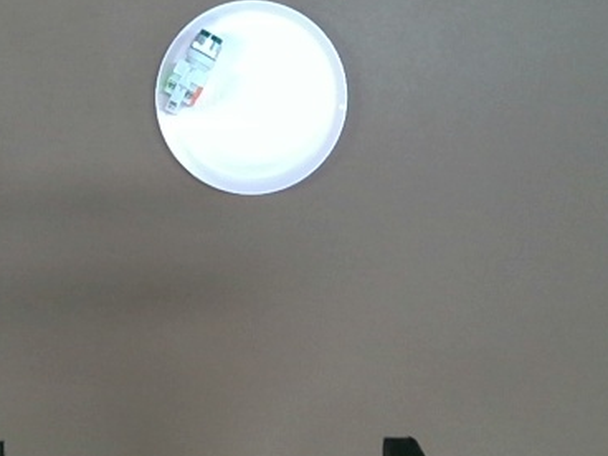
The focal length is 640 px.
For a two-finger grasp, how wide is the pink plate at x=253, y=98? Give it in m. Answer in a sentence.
The breadth of the pink plate at x=253, y=98 is about 0.185 metres.

